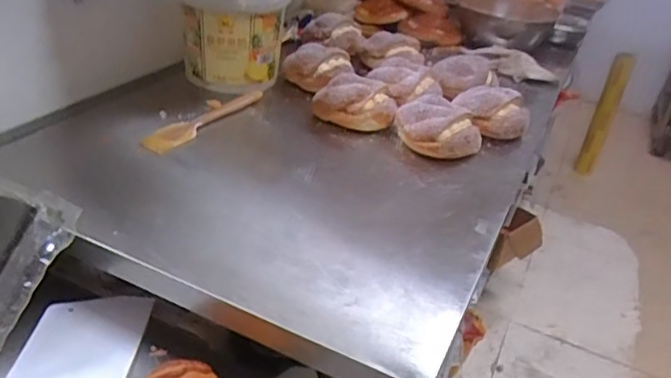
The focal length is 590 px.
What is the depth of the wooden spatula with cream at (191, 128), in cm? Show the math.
Opposite edges: (146, 148), (262, 91)
True size ≈ 21.1 cm
Size in pixels = √((262 − 146)² + (148 − 91)²) = 129 px
Depth = focal length × true size ÷ size in pixels = 590 × 21.1 ÷ 129 = 96.5 cm
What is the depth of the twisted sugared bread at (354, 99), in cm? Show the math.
Opposite edges: (316, 92), (394, 116)
True size ≈ 14.3 cm
Size in pixels = √((394 − 316)² + (116 − 92)²) = 82 px
Depth = focal length × true size ÷ size in pixels = 590 × 14.3 ÷ 82 = 102.9 cm
